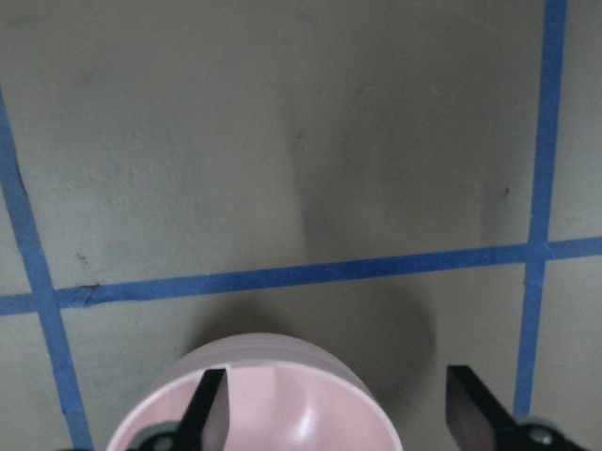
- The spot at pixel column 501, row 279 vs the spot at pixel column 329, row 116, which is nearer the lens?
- the spot at pixel column 329, row 116
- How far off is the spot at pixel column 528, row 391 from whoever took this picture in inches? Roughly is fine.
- Roughly 9 inches.
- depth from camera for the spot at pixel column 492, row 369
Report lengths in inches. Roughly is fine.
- Maybe 9 inches.
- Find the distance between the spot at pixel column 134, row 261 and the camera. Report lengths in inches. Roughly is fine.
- The depth is 8 inches.
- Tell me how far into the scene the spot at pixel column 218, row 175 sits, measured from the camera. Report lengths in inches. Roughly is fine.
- Looks like 7 inches.
